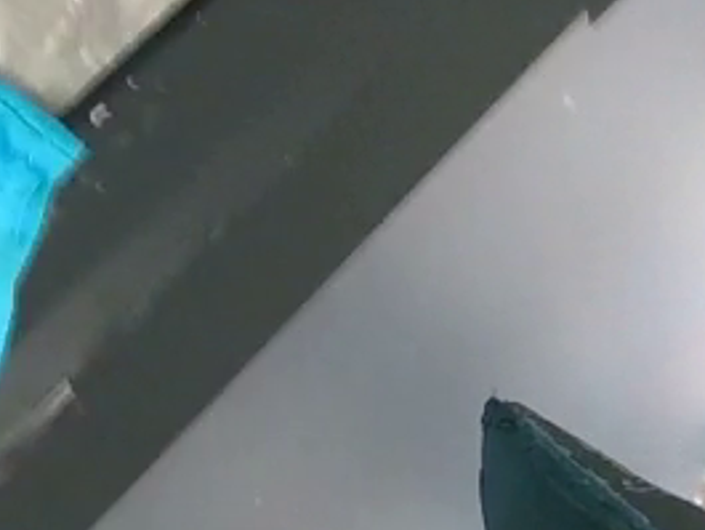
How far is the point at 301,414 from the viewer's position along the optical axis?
1.335 feet

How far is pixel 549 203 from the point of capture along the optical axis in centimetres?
46.0

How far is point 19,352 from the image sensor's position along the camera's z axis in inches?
12.16

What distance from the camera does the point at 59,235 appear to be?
0.995 ft

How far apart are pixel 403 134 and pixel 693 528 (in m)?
0.293

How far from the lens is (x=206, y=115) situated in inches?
12.69

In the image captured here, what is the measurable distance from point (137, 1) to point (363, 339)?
17.1 centimetres

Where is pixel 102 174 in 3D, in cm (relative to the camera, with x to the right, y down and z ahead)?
(-7.5, -2.7, 30.6)

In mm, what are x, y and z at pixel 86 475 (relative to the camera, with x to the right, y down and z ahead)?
(-91, 72, 346)

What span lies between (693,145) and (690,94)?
3.0 cm

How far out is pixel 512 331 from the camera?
479 mm

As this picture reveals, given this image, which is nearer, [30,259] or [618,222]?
[30,259]

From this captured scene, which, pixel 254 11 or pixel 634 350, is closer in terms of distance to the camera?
pixel 254 11

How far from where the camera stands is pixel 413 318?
429 mm

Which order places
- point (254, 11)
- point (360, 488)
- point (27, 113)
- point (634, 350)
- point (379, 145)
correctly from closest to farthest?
1. point (27, 113)
2. point (254, 11)
3. point (379, 145)
4. point (360, 488)
5. point (634, 350)

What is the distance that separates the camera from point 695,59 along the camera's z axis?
0.490m

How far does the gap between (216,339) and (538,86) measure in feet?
0.543

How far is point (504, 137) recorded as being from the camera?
16.60 inches

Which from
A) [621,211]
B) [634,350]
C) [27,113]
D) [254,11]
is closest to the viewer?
[27,113]

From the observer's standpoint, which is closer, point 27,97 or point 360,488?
point 27,97

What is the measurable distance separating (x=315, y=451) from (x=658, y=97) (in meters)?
0.220

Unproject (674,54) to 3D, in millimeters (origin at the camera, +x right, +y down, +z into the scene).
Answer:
(140, -92, 477)

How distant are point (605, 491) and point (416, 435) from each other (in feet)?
1.176
